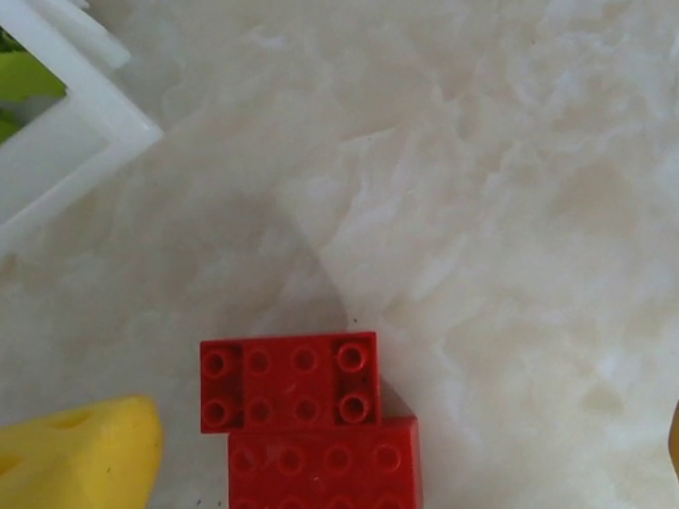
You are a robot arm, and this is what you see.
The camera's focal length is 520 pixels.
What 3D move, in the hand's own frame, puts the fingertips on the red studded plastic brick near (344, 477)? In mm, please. It's 23mm left, 74mm down and 46mm forward.
